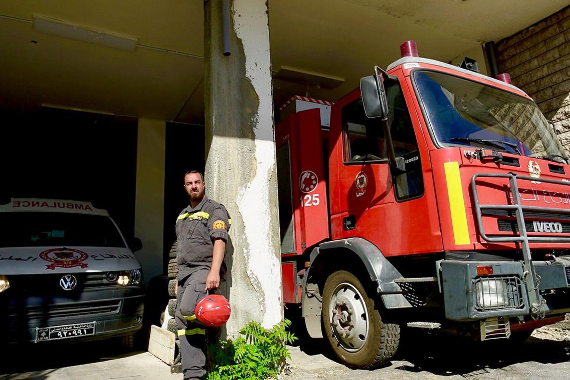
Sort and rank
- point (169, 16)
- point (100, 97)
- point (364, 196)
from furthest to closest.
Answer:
point (100, 97), point (169, 16), point (364, 196)

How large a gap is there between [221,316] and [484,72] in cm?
617

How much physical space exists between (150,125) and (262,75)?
19.3 ft

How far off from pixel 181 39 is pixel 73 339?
4.51 metres

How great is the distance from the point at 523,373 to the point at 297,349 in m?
2.47

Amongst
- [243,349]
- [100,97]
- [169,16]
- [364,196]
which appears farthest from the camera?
[100,97]

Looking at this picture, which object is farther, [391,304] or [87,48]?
[87,48]

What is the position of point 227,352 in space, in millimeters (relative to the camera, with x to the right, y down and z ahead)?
(-492, 1389, 3601)

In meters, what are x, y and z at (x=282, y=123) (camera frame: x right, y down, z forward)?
(-0.03, -0.87, 5.51)

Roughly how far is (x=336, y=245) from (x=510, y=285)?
158cm

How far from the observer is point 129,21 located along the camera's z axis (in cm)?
608

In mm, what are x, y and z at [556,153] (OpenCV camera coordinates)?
(2817, -384, 4428)

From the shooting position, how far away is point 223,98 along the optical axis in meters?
4.23

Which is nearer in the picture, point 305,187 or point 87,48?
point 305,187

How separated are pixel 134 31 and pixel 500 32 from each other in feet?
18.8

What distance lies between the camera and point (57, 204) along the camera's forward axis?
19.5 ft

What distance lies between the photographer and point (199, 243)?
11.7 feet

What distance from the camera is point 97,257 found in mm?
5197

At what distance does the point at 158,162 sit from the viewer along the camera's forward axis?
9472mm

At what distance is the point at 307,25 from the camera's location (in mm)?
6376

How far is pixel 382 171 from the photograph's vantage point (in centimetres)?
405

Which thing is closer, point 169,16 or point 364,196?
point 364,196

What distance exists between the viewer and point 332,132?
481cm
